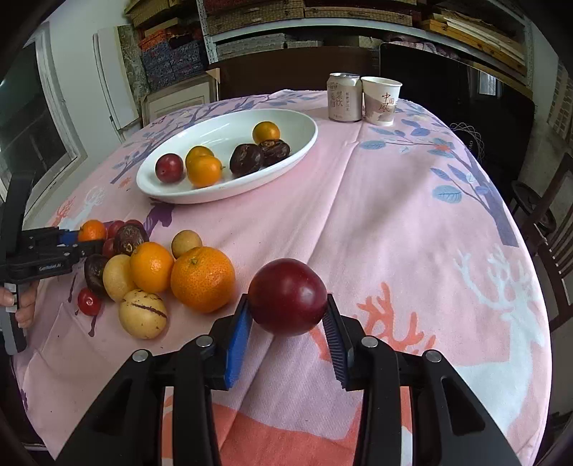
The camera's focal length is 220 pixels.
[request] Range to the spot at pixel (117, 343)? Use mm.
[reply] The spot at pixel (117, 343) is at a depth of 133 mm.
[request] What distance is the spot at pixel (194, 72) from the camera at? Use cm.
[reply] From the viewpoint of this photo, the spot at pixel (194, 72) is 99.9 cm away.
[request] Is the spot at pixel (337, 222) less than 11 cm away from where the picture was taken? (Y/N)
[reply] N.
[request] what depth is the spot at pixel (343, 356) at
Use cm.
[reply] The distance from the camera to the spot at pixel (343, 356) is 7.2 cm.
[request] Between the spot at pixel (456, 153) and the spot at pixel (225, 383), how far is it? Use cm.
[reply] A string stretched from the spot at pixel (225, 383) to the spot at pixel (456, 153) would measure 36.0 cm.
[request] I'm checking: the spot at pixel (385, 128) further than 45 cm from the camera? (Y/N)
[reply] N.
